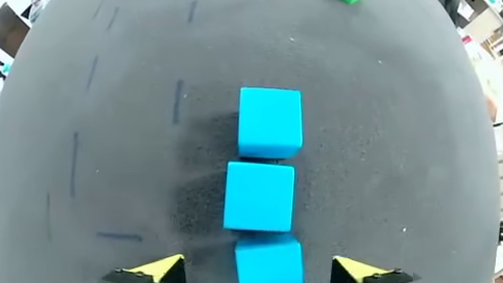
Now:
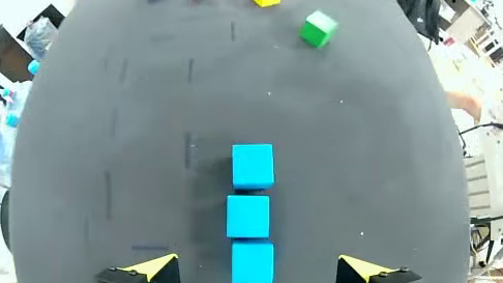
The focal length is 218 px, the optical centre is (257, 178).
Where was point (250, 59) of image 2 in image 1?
[269, 4]
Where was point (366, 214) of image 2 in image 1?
[410, 204]
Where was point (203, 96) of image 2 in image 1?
[205, 39]
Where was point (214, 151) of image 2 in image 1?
[214, 105]
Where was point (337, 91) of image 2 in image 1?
[375, 51]
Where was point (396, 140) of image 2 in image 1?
[439, 118]
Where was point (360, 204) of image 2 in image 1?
[404, 192]
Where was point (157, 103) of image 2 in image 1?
[146, 47]
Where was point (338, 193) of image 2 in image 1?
[380, 174]
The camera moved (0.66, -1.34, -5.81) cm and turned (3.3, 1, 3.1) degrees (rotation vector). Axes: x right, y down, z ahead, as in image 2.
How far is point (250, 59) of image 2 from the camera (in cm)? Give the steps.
Match in image 1: (269, 4)
Lens distortion: too large to triangulate
Depth ≈ 20.9 cm
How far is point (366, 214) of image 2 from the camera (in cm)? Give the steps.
Match in image 1: (410, 204)
Lens distortion: too large to triangulate
Depth ≈ 19.2 cm
